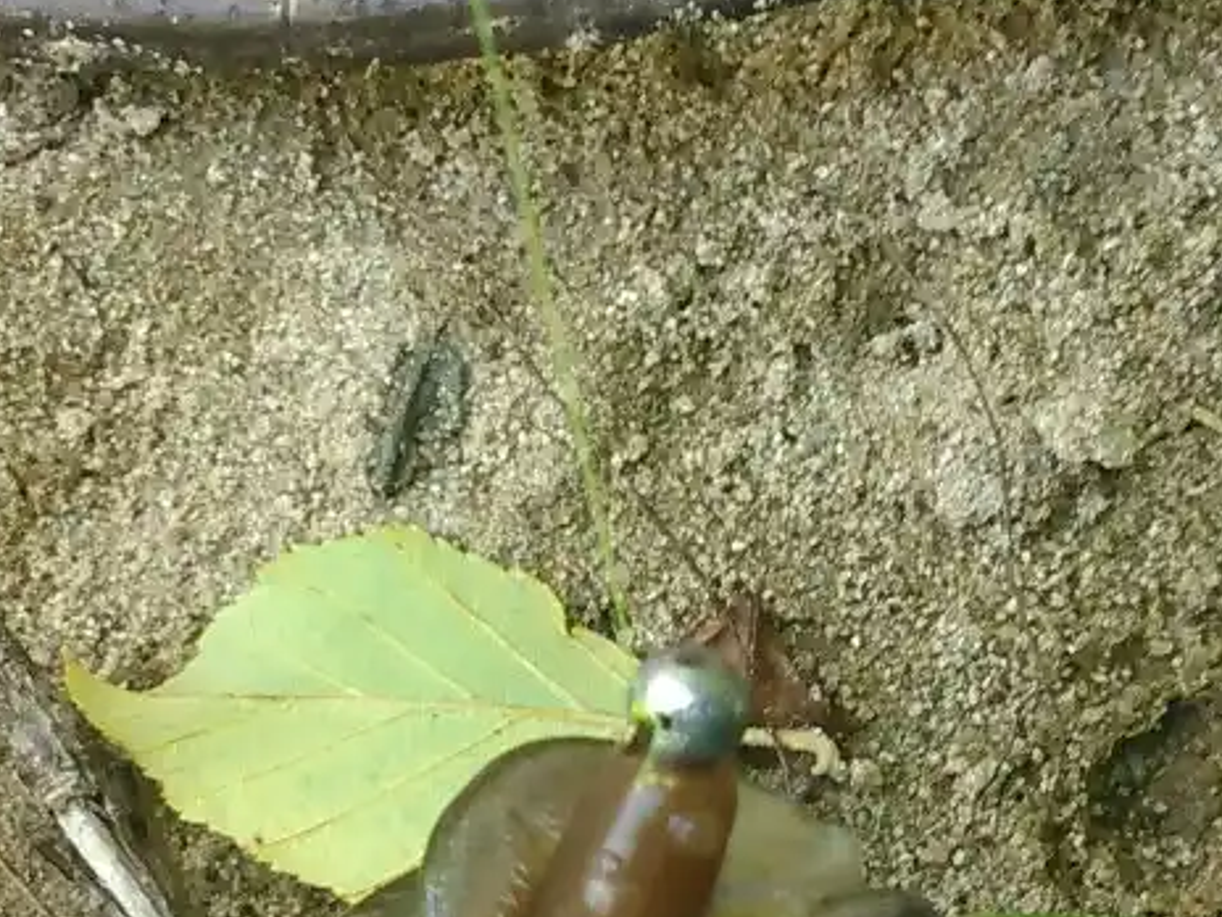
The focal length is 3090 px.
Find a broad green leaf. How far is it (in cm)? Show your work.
Pixel: (362, 702)
Opposite edges: (135, 760), (614, 644)
Size in pixels = sqrt((614 - 135)^2 + (760 - 644)^2) = 493 px
Physical size ≈ 5.3 cm
Depth = focal length * physical size / size in pixels = 3090 * 5.3 / 493 = 33.2 cm
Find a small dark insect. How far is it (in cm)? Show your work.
Pixel: (417, 412)
Opposite edges: (377, 496), (451, 341)
Size in pixels = sqrt((451 - 377)^2 + (496 - 341)^2) = 172 px
Physical size ≈ 2.0 cm
Depth = focal length * physical size / size in pixels = 3090 * 2.0 / 172 = 35.9 cm
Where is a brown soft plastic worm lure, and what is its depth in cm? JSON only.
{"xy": [628, 891], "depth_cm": 23.3}
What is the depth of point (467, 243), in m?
0.35
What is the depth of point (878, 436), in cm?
34.7
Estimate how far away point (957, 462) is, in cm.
34.6
